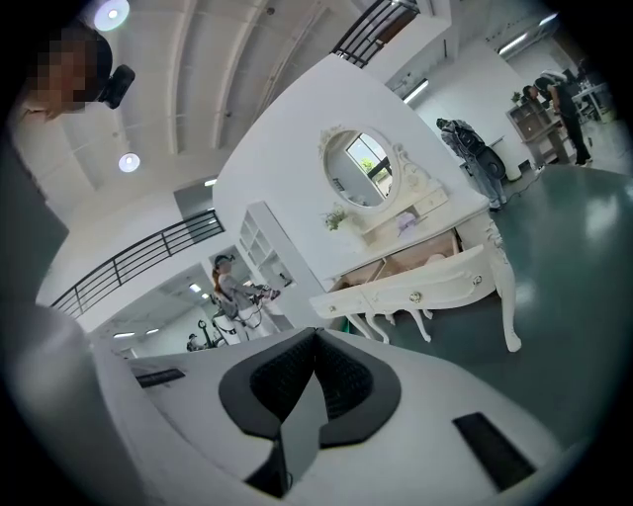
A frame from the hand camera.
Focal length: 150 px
Q1. Compared with pixel column 203, row 198, is pixel column 429, row 316 farther from the camera?
[A] Yes
[B] No
A1. [B]

Q2. How far is pixel column 299, row 146 from where the picture was taken?
[A] 113.2 cm
[B] 1059.8 cm
[C] 238.6 cm
[D] 502.8 cm
A2. [A]

Q3. closer to camera: pixel column 217, row 135 or pixel column 322, row 215?
[A] pixel column 217, row 135
[B] pixel column 322, row 215
A3. [B]

Q4. Find the distance between pixel column 364, row 147 and the camera.
[A] 326.1 cm
[B] 42.8 cm
[C] 84.2 cm
[D] 165.7 cm
A4. [C]

Q5. distance pixel column 429, row 316 and pixel column 322, row 215
[A] 63.4 cm
[B] 112.9 cm
A5. [B]

Q6. Is pixel column 201, row 211 less than 200 cm away from where the picture was taken?
[A] Yes
[B] No
A6. [B]

